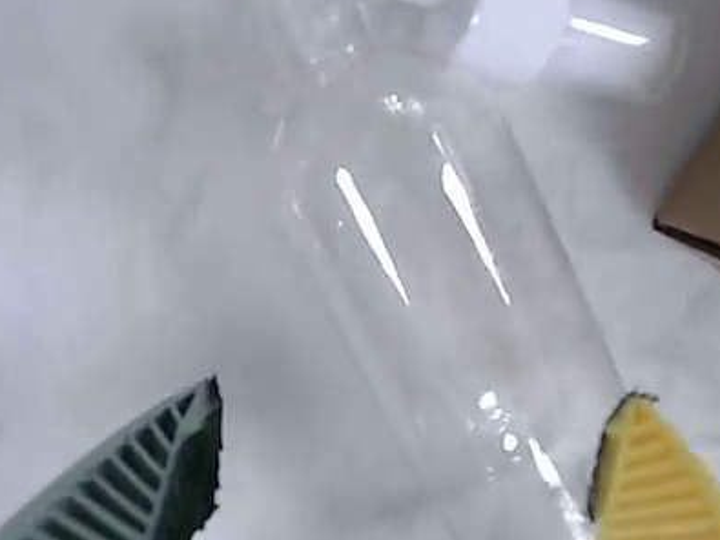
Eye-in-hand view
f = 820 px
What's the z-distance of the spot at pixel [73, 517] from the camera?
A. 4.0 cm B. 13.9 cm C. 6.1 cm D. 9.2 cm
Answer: D
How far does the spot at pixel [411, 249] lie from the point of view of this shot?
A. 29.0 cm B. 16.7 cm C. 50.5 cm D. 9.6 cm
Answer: B
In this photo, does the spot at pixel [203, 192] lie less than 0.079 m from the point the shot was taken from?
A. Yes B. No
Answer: B
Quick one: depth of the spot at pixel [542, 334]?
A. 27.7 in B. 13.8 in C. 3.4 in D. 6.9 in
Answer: D
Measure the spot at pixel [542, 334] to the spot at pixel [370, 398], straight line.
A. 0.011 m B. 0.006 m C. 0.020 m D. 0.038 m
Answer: D
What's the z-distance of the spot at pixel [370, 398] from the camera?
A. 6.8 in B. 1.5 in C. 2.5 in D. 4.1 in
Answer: A
